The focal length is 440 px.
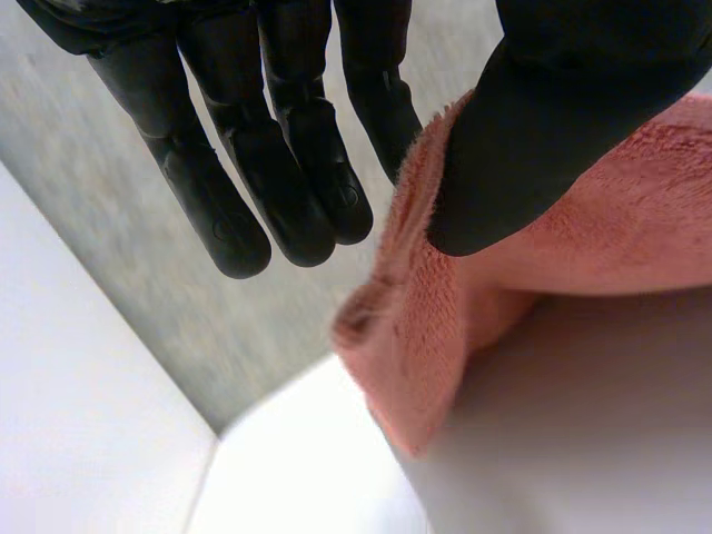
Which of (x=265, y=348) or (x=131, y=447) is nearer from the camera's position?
(x=131, y=447)

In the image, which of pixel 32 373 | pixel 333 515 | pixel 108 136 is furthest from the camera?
pixel 108 136

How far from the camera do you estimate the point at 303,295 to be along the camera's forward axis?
0.659m

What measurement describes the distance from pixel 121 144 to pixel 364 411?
0.485 m

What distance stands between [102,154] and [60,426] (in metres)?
0.368

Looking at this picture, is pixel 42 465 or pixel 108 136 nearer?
pixel 42 465

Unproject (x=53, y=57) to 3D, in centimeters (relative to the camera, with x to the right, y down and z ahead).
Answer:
(-40.1, -28.3, 57.3)

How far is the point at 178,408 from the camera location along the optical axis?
1.969ft

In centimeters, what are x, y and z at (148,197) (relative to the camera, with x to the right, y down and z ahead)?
(-29.3, -10.3, 61.1)

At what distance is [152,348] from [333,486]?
15.67 inches

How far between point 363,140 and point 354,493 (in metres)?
0.476

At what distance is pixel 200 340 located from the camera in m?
0.646

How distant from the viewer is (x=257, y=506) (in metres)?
0.406

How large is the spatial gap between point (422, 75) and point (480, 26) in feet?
0.378

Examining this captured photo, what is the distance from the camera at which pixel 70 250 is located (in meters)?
0.603

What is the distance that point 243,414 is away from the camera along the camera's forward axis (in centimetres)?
66.3

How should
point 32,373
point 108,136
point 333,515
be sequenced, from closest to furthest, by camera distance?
point 333,515
point 32,373
point 108,136

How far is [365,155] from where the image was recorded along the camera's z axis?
646 millimetres

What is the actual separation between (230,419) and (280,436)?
18.7cm

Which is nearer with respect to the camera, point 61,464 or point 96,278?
point 61,464

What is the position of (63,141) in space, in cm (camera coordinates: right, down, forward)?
(-39.8, -17.5, 58.7)

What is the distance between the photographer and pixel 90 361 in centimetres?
50.0

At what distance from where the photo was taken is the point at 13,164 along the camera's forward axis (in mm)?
582
